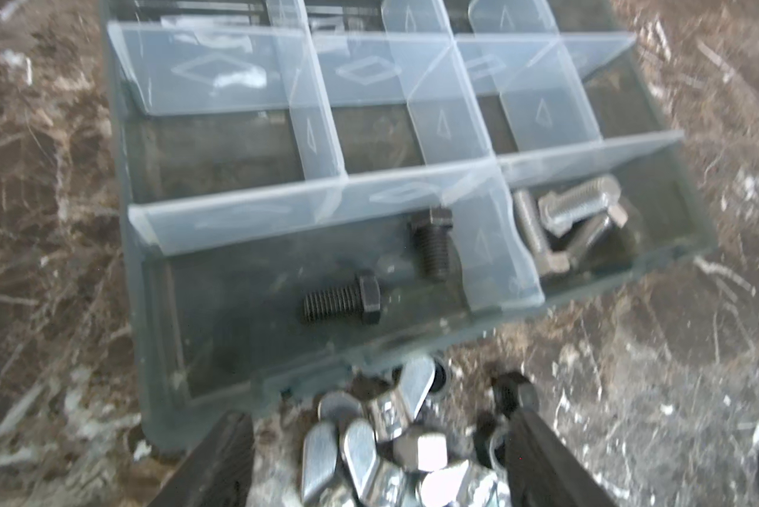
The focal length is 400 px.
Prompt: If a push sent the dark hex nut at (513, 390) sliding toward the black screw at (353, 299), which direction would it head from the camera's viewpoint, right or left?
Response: left

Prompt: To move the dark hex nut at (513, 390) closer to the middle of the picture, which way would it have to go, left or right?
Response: left

